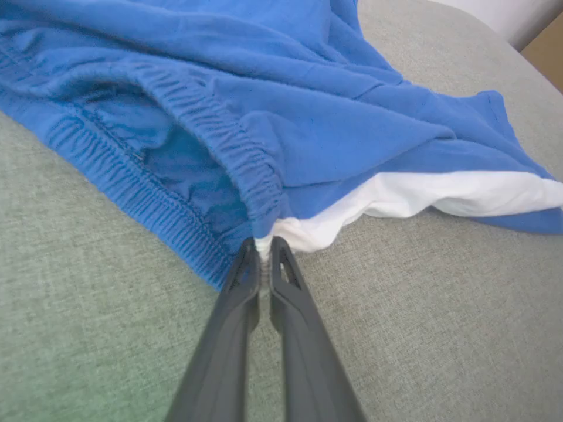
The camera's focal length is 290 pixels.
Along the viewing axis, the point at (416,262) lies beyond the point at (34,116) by 2 inches.
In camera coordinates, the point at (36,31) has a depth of 5 inches.
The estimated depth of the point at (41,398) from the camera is 3 inches.
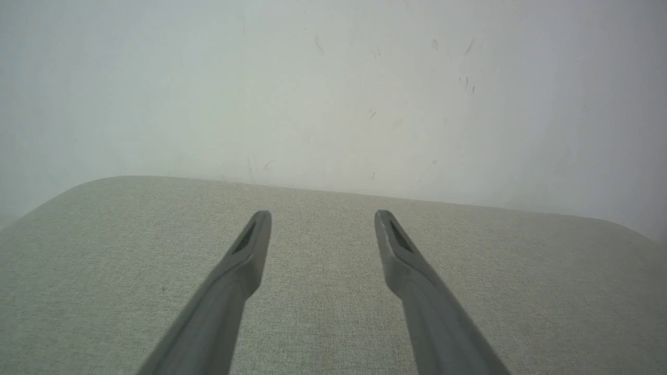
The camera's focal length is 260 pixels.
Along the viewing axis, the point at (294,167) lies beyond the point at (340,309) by 13 inches.
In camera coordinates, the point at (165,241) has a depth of 11 inches.
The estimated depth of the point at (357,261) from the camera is 11 inches.
